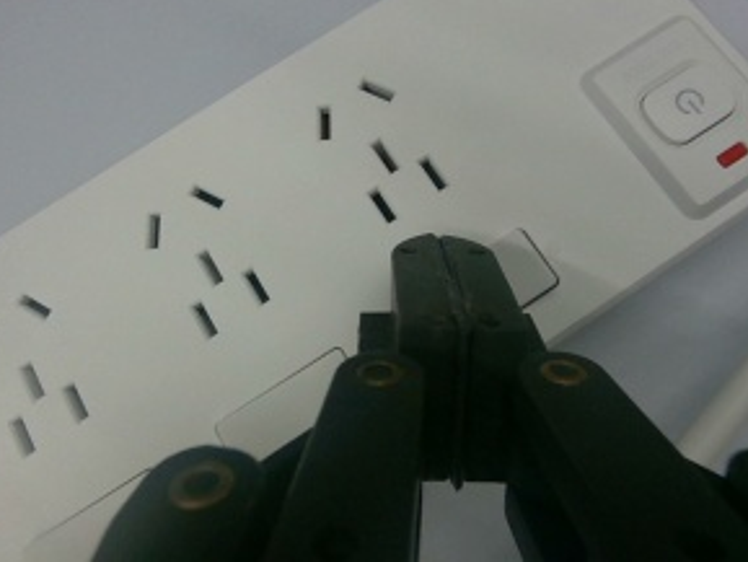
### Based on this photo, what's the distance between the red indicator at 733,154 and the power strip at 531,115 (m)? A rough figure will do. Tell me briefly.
Just about 0.04 m.

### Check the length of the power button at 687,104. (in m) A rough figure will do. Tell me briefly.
around 0.02 m

